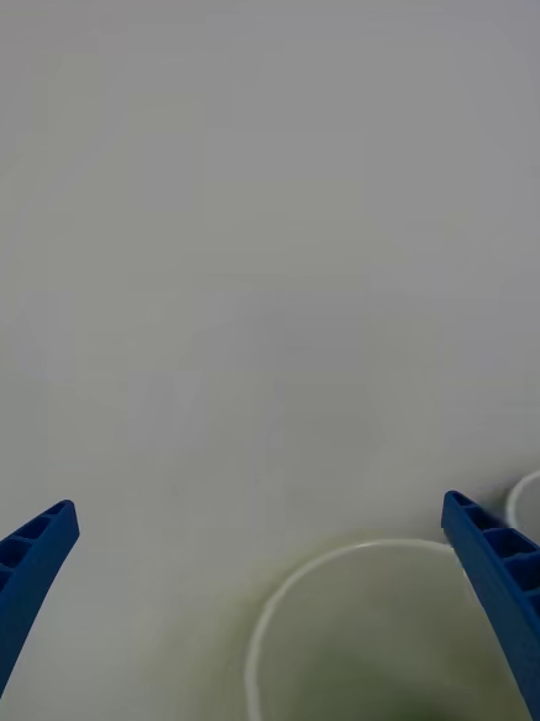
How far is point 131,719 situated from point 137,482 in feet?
0.638

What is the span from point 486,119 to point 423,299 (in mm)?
140

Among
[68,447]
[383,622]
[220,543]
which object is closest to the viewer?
[68,447]

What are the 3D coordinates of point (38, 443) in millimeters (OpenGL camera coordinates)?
(-124, -44, -256)

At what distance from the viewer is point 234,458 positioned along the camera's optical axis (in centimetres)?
30.5

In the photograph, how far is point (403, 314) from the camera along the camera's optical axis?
0.353 meters

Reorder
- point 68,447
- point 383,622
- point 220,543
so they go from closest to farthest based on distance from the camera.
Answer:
point 68,447
point 220,543
point 383,622

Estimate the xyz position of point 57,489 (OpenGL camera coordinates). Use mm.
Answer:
(-117, -71, -264)

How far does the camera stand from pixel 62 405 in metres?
0.264

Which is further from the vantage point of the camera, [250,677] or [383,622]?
[383,622]

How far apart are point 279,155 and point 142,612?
0.996 feet

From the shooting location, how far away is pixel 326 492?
13.63 inches

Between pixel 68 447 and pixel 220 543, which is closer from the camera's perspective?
pixel 68 447

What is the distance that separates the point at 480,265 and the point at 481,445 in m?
0.153

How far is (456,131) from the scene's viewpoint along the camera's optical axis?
13.85 inches

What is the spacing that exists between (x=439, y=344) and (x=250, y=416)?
16.7 cm

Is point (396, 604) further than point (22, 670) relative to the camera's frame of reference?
Yes

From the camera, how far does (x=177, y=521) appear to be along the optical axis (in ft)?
0.984

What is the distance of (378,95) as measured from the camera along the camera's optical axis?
1.059 ft

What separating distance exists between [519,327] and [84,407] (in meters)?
0.349

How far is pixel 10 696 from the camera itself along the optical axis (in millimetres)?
290

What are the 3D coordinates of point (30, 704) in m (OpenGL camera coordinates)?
(-0.151, -0.217, -0.296)

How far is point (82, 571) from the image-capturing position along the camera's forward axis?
282 mm
